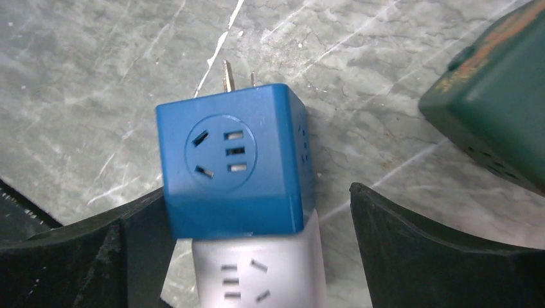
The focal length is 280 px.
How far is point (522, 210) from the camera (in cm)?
14.7
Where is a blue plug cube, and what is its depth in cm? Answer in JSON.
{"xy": [237, 162], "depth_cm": 10.9}
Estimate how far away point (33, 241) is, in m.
0.066
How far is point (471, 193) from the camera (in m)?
0.151
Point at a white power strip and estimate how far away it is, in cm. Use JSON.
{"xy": [259, 272], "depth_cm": 11.6}
